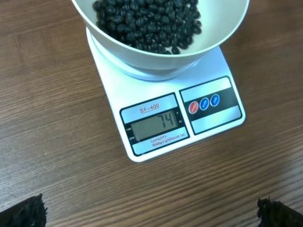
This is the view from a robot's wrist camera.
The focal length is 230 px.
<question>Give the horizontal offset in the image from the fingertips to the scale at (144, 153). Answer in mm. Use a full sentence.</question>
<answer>Laterally, the scale at (144, 153) lies away from the gripper tips by 15 mm to the left.</answer>
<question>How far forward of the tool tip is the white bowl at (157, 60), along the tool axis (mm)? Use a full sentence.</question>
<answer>Measured along the approach axis, the fingertips are short of the white bowl at (157, 60) by 128 mm.</answer>
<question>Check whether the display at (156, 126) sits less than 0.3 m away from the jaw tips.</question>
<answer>Yes</answer>
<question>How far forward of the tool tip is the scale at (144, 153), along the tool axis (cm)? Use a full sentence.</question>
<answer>Along the gripper's pointing direction, the scale at (144, 153) lies ahead of the fingertips by 14.7 cm.</answer>
